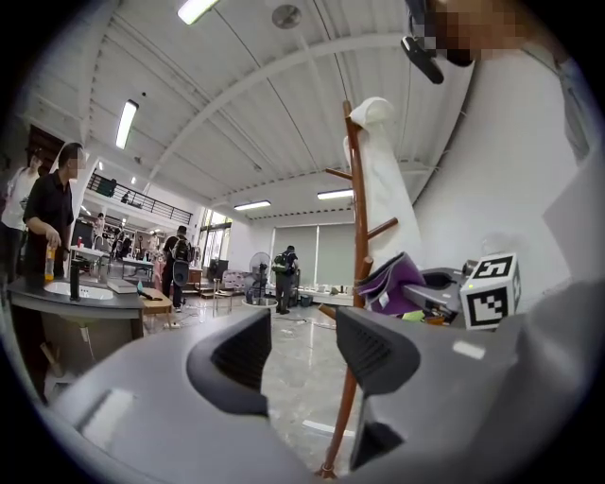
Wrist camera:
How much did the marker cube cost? Can't tell from a photo.
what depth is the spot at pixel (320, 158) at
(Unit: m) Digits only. 2.15
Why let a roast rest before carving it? Resting lets the juices redistribute so less runs out when you slice it.
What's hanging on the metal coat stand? The stand looks wooden; white fabric hangs on it.
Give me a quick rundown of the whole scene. It's a fisheye view of a large, bright room with a curved white ceiling, strip lights and a shiny floor, with gripper jaws in the foreground. A wooden coat stand with white fabric hanging on it is near the middle, next to a purple item and a cube with black-and-white markers. Several people are standing around on the left and in the background, near a counter with a sink and some tables.
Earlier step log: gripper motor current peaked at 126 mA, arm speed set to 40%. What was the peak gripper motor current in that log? The gripper motor current peaked at 126 mA.
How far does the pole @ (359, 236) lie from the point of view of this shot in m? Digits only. 0.33
